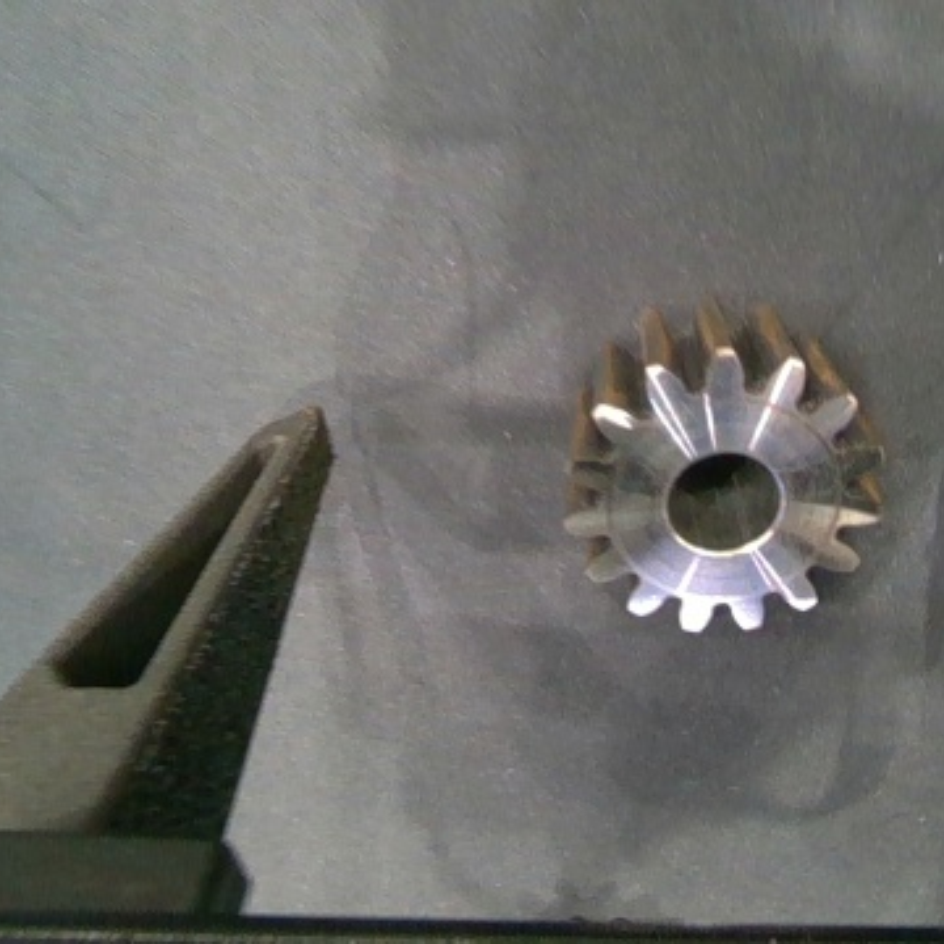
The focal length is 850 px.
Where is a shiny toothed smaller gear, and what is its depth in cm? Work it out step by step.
Position in the image: (725, 454)
Endpoints: (573, 455), (873, 480)
Span in the image = sqrt((873 - 573)^2 + (480 - 455)^2) = 301 px
True span: about 4.1 cm
Distance = focal length * true span / span in the image = 850 * 4.1 / 301 = 11.6 cm
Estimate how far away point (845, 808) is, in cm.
17.4
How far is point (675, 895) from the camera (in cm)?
18.8
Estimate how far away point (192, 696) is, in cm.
7.9
